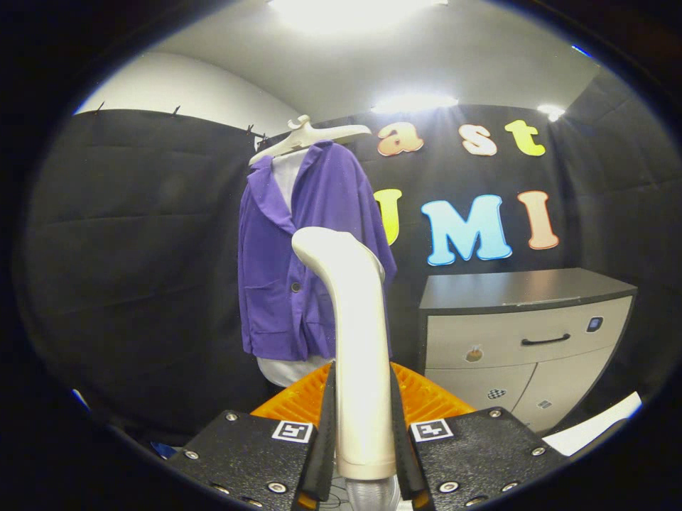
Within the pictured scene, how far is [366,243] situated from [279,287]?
0.771ft

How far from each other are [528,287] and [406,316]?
58.0cm

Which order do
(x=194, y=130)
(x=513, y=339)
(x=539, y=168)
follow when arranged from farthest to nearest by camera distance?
(x=194, y=130)
(x=539, y=168)
(x=513, y=339)

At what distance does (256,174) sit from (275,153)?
4.63 inches

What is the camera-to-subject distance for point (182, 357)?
0.789m

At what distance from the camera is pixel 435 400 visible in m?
0.083

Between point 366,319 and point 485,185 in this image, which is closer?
point 366,319

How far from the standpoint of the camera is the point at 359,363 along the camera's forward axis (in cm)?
10.9

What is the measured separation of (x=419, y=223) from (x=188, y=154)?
1.231 meters

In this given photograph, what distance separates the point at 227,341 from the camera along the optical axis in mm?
1002

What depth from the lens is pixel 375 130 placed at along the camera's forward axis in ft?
3.521

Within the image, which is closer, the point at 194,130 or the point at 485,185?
the point at 485,185

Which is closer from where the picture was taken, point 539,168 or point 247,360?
point 539,168

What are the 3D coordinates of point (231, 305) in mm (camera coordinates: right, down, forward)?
(-560, 282, 1064)

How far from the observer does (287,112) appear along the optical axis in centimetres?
251.0

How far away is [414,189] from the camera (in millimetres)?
962

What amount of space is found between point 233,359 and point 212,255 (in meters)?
0.611

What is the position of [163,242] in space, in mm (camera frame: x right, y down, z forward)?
(-779, -75, 796)

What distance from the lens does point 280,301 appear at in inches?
20.91

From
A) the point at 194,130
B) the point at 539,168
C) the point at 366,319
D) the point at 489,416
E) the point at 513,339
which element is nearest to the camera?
the point at 489,416

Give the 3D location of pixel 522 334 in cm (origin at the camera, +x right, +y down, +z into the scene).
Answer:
(32.9, 16.4, 30.6)

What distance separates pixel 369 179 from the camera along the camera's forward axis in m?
1.051

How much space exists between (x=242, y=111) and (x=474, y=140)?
85.63 inches
